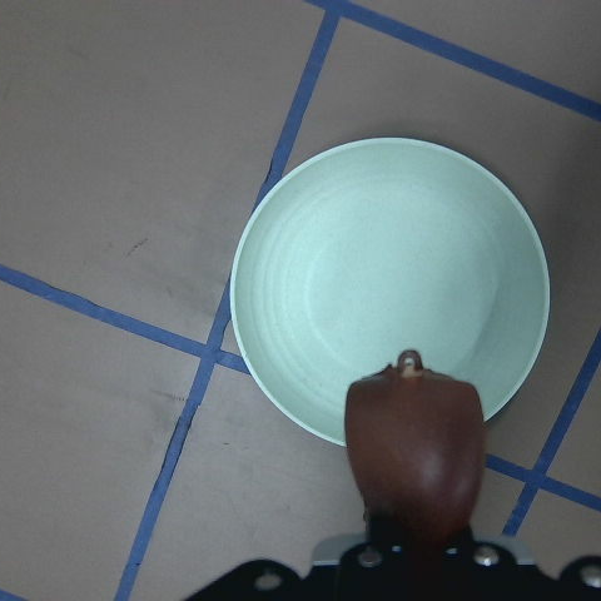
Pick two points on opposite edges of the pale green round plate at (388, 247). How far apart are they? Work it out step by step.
True size ~ 19.8 cm
Opposite edges: (232, 313), (544, 257)
Size in the image = sqrt((544 - 232)**2 + (313 - 257)**2) = 317 px
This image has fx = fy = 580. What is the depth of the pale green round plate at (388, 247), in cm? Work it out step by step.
Distance from the camera = focal length * true size / size in the image = 580 * 19.8 / 317 = 36.2 cm
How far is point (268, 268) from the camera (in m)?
0.379
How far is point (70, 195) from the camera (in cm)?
38.6
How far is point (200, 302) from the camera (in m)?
0.394
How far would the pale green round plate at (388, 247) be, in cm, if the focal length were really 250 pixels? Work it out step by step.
Distance from the camera = focal length * true size / size in the image = 250 * 19.8 / 317 = 15.6 cm
